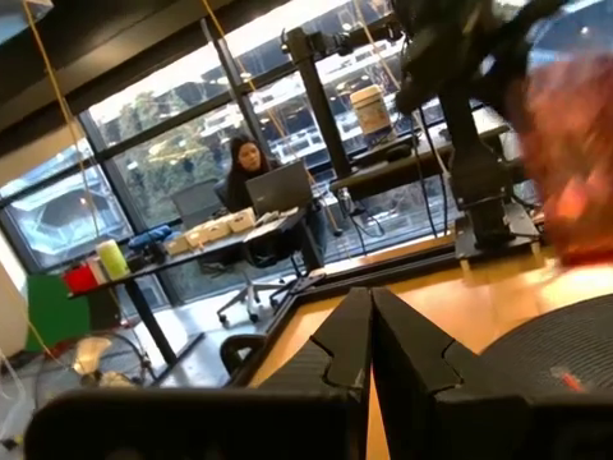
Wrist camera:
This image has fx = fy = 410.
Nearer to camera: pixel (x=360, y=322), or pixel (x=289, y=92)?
pixel (x=360, y=322)

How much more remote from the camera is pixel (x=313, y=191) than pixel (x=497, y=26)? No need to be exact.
2.1 metres

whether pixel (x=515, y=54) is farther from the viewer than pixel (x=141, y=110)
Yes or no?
no

